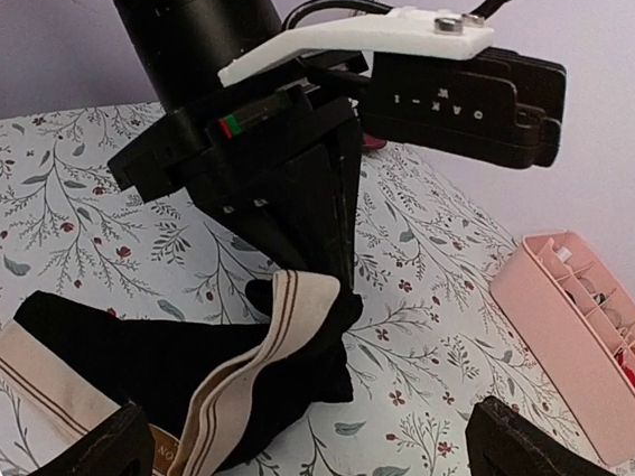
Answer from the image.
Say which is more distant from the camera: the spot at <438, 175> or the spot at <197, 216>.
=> the spot at <438, 175>
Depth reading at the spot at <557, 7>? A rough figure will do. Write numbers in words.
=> forty-four centimetres
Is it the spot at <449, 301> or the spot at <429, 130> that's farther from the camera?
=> the spot at <449, 301>
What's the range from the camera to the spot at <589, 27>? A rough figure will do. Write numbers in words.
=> forty-two centimetres
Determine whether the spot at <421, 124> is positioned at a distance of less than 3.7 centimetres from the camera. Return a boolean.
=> false
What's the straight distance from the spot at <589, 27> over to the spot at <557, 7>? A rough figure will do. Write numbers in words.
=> six centimetres
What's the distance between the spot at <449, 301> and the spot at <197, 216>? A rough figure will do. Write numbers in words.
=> twenty-eight centimetres
